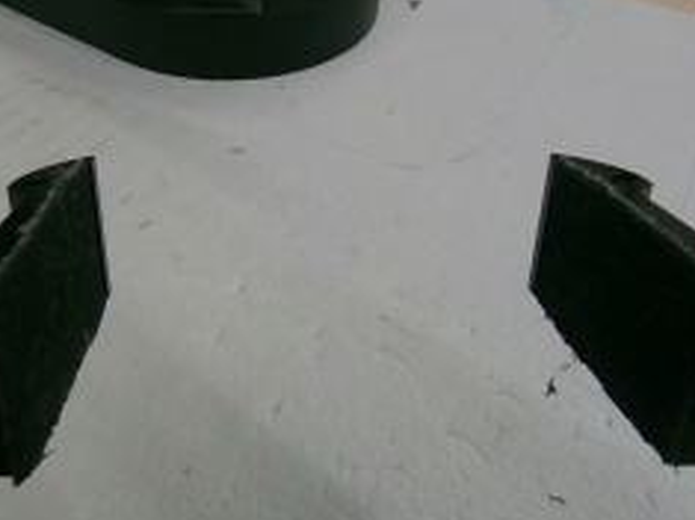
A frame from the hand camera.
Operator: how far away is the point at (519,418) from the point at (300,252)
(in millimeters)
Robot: roughly 81 millimetres
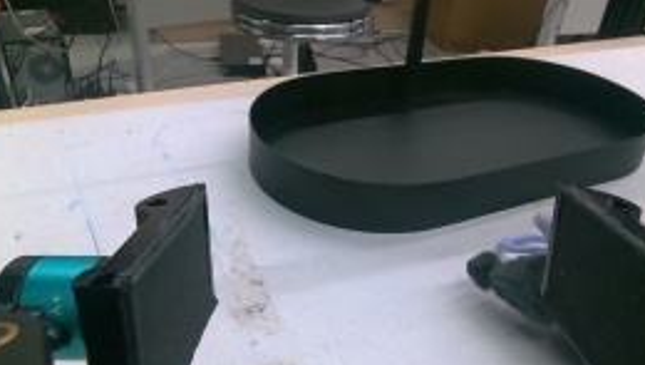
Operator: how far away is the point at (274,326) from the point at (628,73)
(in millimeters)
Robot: roughly 494 millimetres
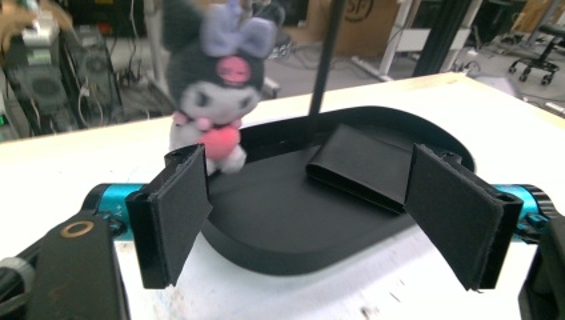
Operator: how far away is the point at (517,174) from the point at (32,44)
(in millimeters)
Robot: roughly 1573 millimetres
